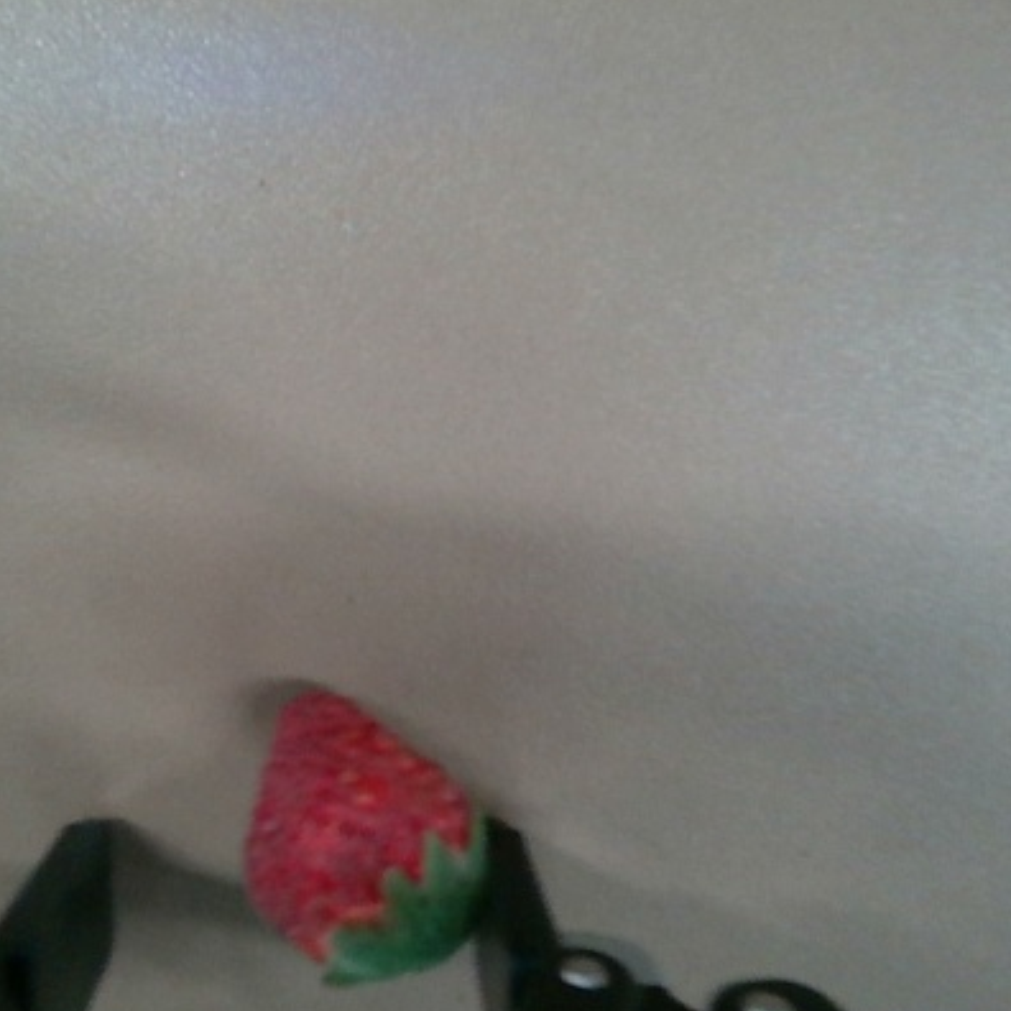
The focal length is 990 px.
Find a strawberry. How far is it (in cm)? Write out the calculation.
Location: (366, 851)
Edge pixels: (269, 755), (455, 948)
Size in pixels = sqrt((455 - 269)^2 + (948 - 755)^2) = 268 px
Real size ≈ 3.5 cm
Distance from the camera = focal length * real size / size in pixels = 990 * 3.5 / 268 = 12.9 cm
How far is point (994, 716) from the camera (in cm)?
14.7
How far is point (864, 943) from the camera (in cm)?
15.3
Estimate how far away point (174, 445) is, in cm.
14.2
